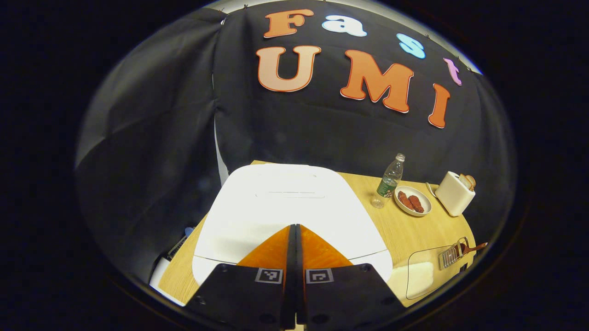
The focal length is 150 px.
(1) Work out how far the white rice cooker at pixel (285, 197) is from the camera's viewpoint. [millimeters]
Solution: 235 mm
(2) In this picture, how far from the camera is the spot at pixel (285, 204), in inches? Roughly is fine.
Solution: 9 in
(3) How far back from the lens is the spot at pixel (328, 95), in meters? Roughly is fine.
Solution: 0.58 m
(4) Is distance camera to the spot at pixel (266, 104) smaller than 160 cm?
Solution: Yep
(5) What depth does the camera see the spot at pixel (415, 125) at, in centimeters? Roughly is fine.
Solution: 53 cm
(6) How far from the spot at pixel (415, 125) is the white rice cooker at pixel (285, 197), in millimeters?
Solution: 758 mm
